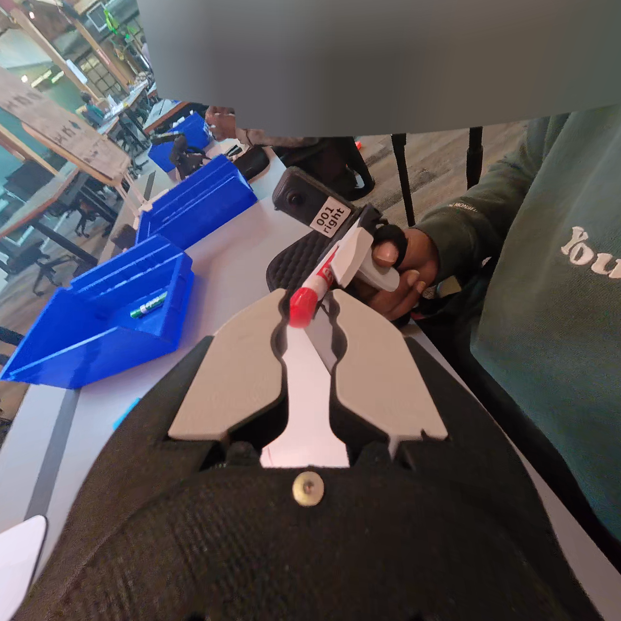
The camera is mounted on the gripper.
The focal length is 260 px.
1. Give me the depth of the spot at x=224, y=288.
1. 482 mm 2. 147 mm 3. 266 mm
1. 482 mm
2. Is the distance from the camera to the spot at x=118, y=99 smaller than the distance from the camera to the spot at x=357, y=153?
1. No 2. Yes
1. No
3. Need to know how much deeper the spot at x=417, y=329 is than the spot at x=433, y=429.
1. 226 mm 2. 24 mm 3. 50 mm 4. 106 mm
1. 226 mm
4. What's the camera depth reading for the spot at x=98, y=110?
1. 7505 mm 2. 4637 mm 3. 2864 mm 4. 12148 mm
2. 4637 mm
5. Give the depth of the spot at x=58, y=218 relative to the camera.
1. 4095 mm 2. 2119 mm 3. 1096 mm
1. 4095 mm
